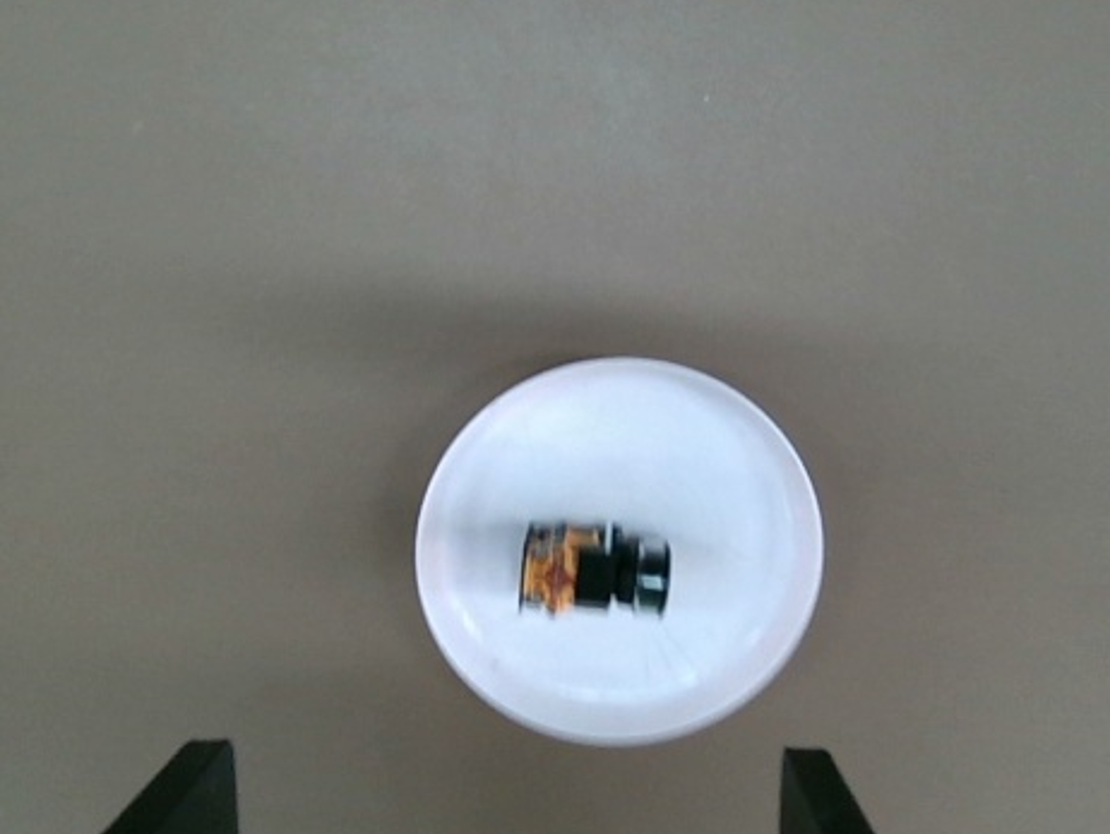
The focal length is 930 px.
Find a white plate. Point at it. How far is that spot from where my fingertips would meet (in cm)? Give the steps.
Where the fingertips would meet: pixel (516, 770), depth ≈ 16.4 cm
White plate: pixel (645, 445), depth ≈ 42.6 cm
Forward = object depth - fingertip depth = 42.6 - 16.4 = 26.2 cm
Right of the fingertips ≈ 4.2 cm
Down from the fingertips ≈ -5.3 cm
Distance = sqrt(forward^2 + right^2 + down^2) = sqrt(26.2^2 + 4.2^2 + (-5.3)^2) = 27.1 cm
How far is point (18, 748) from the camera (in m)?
0.456
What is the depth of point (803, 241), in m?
0.407
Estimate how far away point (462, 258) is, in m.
0.406
